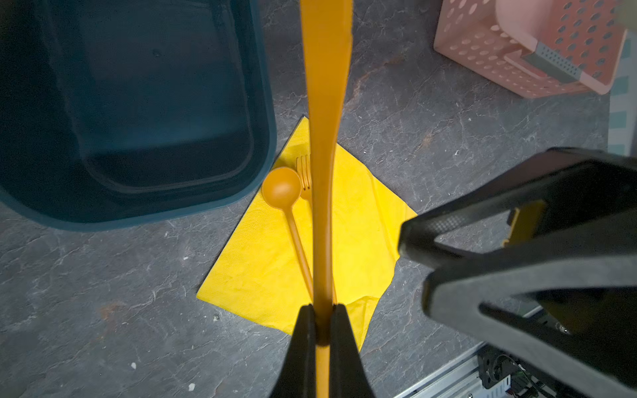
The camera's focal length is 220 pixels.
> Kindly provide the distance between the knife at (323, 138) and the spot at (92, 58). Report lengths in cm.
22.6
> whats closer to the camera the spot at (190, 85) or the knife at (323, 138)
knife at (323, 138)
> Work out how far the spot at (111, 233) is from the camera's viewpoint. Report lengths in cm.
19.7
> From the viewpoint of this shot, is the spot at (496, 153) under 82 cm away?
Yep.
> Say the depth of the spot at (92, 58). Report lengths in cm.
17.5
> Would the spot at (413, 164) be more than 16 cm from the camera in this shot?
Yep.
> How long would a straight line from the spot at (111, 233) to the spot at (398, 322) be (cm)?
34.3
